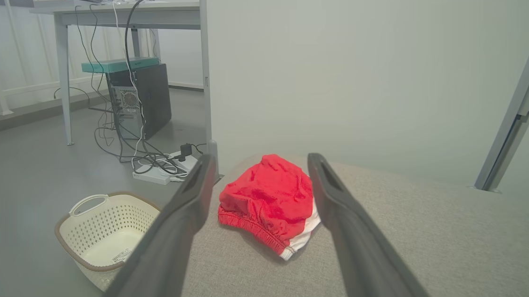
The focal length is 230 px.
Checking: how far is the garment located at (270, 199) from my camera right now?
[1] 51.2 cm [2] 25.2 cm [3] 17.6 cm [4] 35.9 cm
4
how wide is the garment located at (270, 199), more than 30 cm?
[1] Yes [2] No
2
